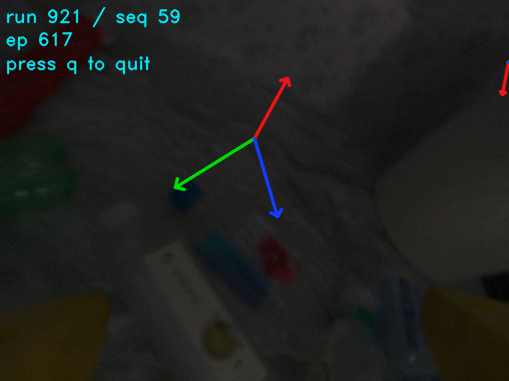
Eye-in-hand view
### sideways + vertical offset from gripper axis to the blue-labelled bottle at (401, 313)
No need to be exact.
Right: 6 in; down: 8 in

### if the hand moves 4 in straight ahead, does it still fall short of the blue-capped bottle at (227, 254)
Yes

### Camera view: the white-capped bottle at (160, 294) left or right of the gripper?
Left

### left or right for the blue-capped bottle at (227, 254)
Left

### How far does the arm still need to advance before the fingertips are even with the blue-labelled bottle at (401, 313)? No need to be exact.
7 in

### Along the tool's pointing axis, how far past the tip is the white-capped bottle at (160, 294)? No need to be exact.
4 in

